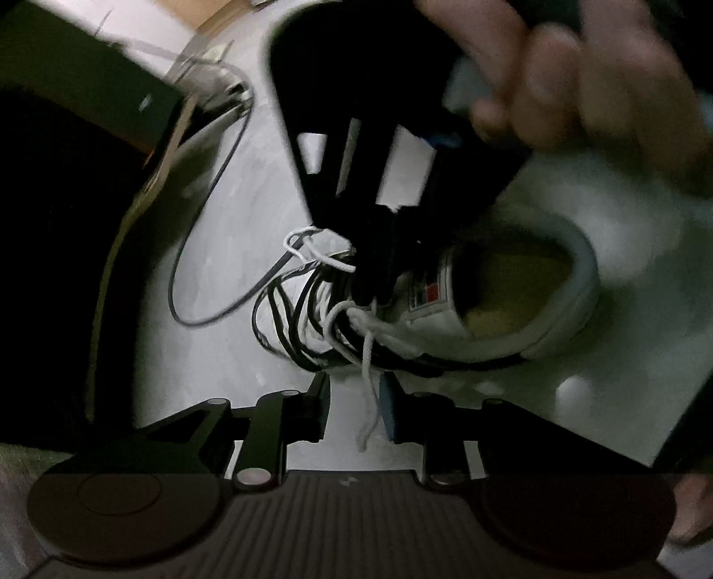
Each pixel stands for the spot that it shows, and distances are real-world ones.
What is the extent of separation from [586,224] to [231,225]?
0.439 metres

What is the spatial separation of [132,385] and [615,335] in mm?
695

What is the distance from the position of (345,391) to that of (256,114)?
52.1 centimetres

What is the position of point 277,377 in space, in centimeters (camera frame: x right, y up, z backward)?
(-7.7, -8.2, -33.0)

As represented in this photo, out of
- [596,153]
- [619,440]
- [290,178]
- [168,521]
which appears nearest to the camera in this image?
[168,521]

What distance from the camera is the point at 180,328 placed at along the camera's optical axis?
0.455m

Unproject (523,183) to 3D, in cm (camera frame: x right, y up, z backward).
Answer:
(15.1, 10.1, -25.3)

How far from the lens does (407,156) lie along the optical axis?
0.326 metres

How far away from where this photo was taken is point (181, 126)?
446 mm

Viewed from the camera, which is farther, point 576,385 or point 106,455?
point 576,385

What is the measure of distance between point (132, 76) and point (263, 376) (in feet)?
1.696

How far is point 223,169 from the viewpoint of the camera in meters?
0.519

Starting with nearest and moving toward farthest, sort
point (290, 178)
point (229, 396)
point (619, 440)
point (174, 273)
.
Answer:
point (619, 440), point (229, 396), point (290, 178), point (174, 273)

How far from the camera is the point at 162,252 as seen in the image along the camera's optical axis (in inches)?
22.10

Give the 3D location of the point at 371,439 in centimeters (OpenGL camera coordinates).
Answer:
(1.6, -11.8, -26.1)

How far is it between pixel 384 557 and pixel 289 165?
1.485 feet

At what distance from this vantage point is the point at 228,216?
466 mm

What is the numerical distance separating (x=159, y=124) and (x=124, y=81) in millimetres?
107

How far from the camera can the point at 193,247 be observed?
495mm

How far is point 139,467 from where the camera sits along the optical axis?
5.3cm

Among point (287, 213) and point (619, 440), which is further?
point (287, 213)

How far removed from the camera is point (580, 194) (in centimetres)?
22.2

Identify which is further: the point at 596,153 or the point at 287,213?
the point at 287,213
